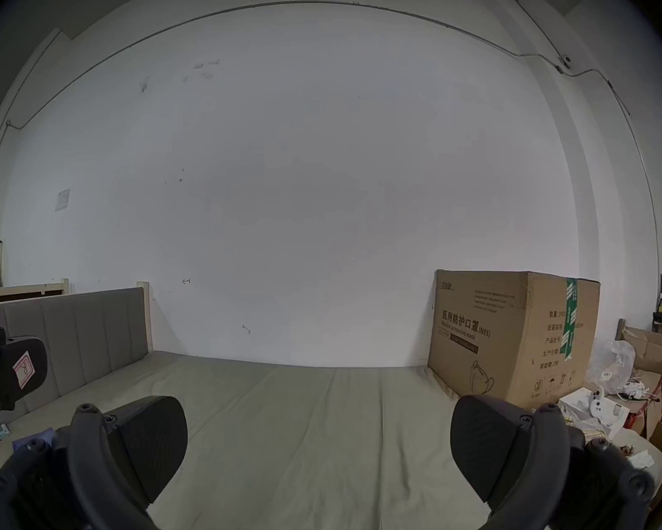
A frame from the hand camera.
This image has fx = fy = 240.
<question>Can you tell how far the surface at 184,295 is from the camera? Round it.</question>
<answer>Roughly 105 centimeters.</answer>
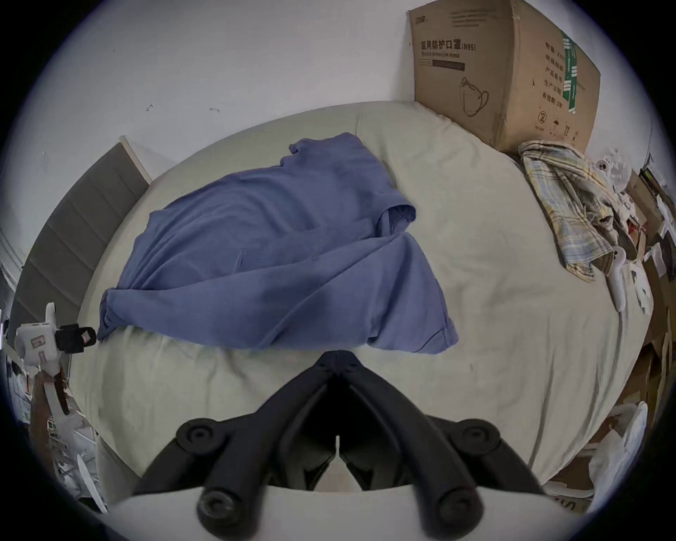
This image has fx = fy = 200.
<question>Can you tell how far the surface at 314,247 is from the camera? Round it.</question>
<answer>Roughly 22 centimeters.</answer>
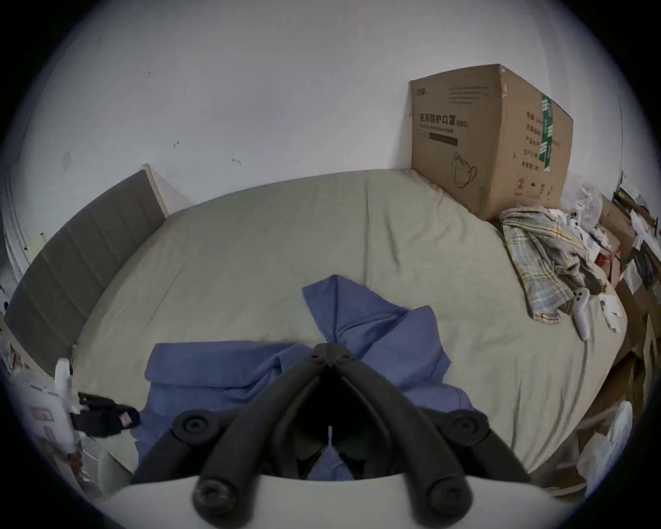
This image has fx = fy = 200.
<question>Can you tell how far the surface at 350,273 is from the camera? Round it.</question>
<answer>Roughly 37 centimeters.</answer>
